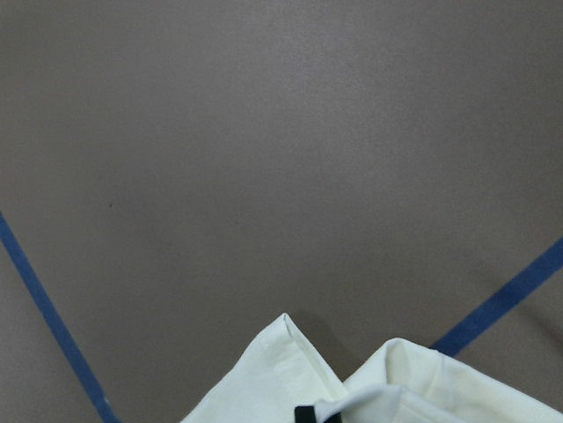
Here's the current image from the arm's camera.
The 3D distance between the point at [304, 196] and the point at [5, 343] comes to 22 cm.
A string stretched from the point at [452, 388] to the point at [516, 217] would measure 9 cm.
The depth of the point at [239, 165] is 24 cm.
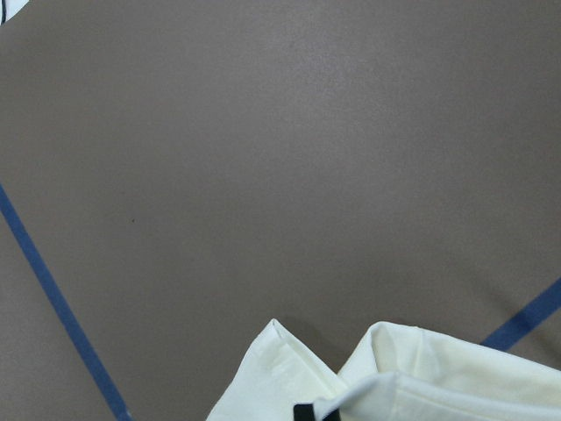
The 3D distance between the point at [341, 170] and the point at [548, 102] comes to 11 cm.
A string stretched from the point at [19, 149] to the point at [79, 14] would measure 11 cm.
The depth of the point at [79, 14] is 31 cm.
